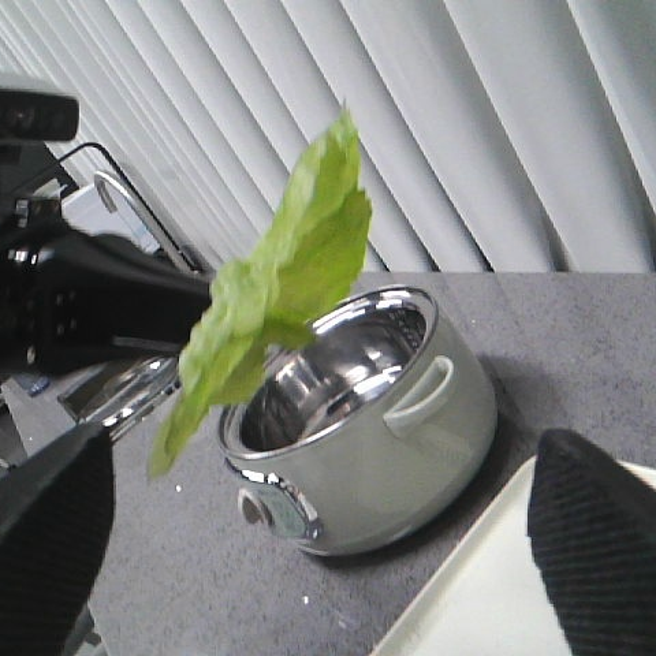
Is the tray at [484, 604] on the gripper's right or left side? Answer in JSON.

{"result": "right"}

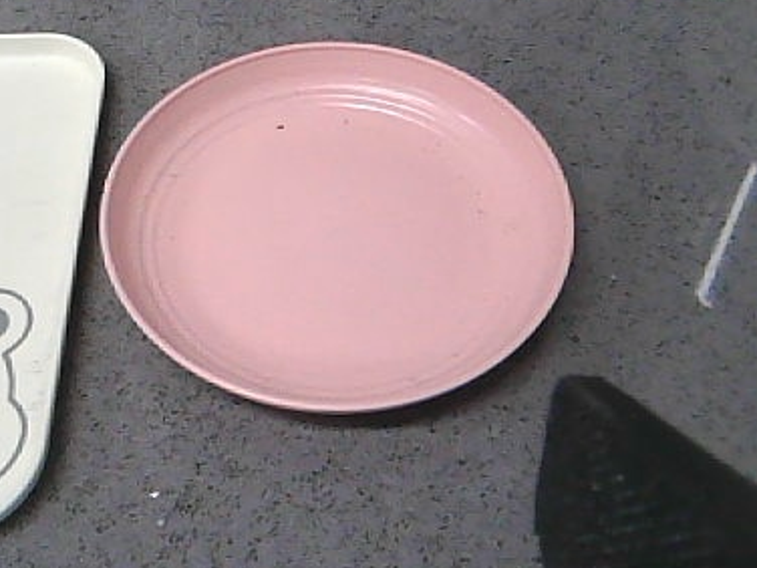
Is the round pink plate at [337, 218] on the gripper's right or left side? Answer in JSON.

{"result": "right"}

